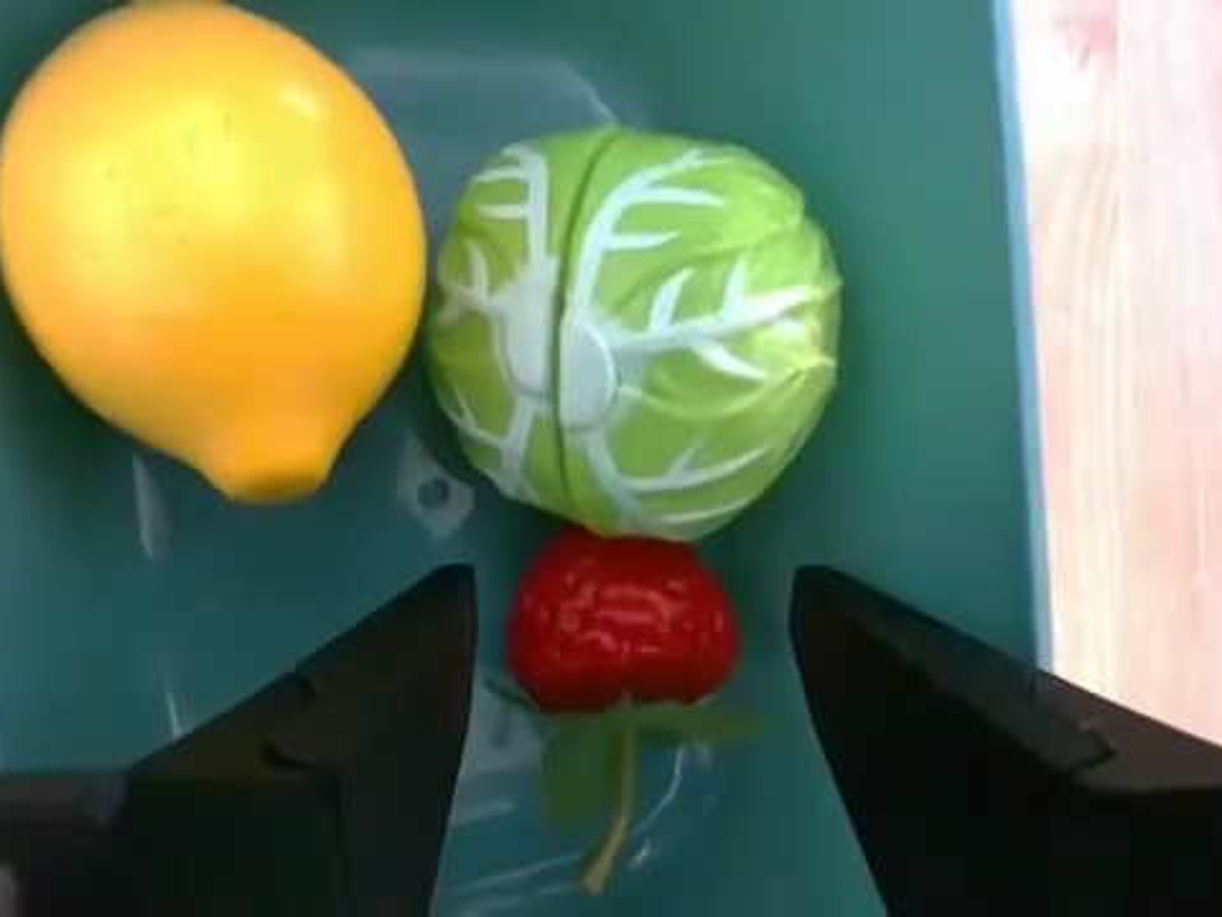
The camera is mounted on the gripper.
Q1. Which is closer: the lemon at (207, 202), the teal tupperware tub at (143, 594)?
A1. The lemon

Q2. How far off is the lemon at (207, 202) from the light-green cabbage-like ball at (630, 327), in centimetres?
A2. About 4.4 centimetres

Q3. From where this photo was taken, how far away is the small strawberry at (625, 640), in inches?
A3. About 4.2 inches

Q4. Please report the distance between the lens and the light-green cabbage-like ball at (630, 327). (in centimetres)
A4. About 9.1 centimetres

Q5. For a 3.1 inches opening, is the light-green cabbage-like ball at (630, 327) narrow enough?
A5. Yes

